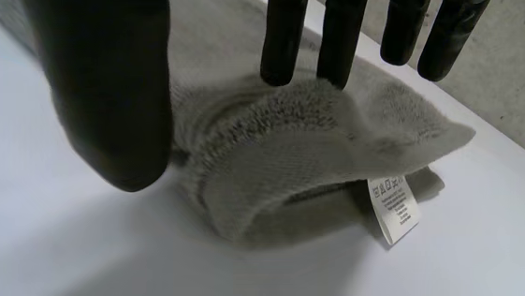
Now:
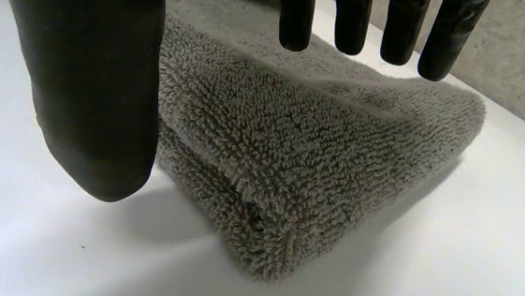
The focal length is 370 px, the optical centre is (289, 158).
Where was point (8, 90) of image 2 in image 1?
out of view
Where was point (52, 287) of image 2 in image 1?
out of view
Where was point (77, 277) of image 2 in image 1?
out of view
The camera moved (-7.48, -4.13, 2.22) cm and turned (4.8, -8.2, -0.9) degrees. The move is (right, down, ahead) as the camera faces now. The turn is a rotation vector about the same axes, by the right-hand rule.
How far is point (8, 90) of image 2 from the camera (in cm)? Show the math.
In image 1: out of view, so can't triangulate
Depth by eye: about 31.1 cm
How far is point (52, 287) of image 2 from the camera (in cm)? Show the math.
In image 1: out of view, so can't triangulate
Depth by eye: about 21.6 cm
